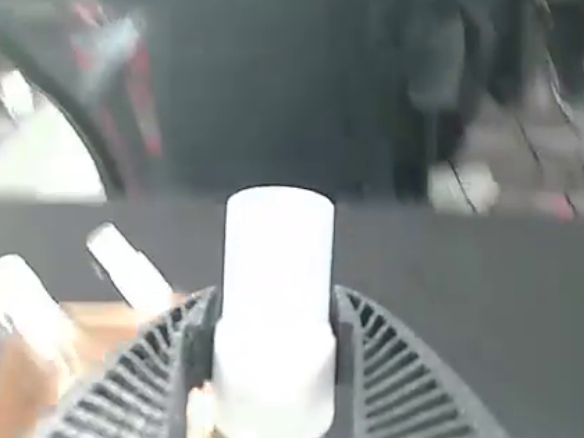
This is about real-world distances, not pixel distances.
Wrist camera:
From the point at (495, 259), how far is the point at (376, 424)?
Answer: 38.9cm
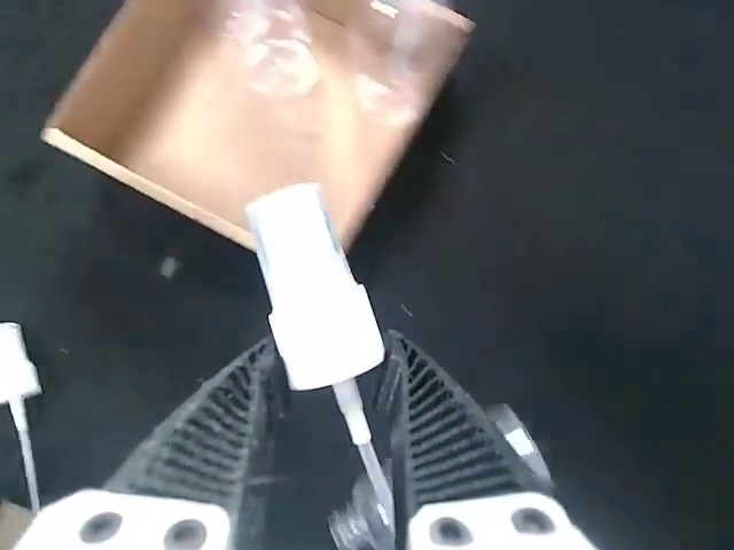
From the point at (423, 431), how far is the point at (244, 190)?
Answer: 22.7cm
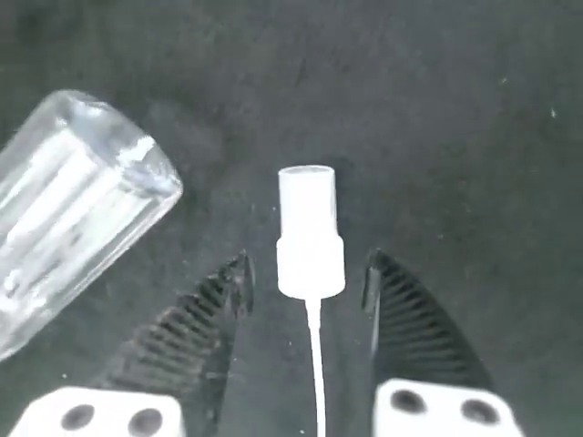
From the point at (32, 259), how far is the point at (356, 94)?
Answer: 11.0cm
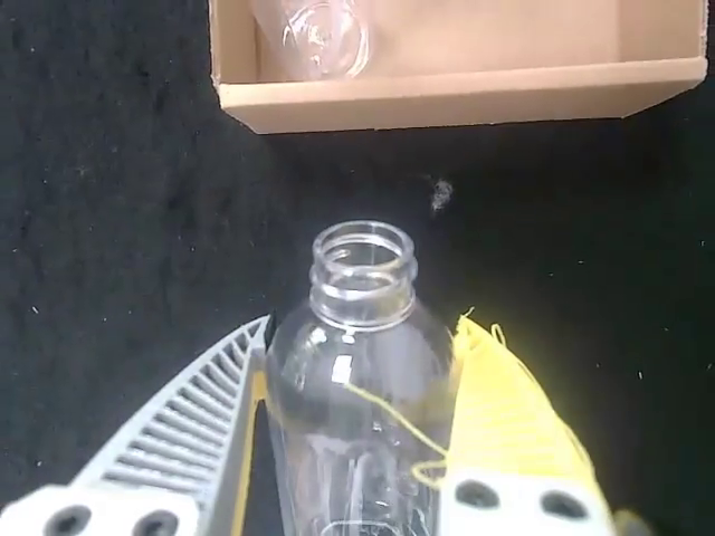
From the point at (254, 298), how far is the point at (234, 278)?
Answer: 1.5cm
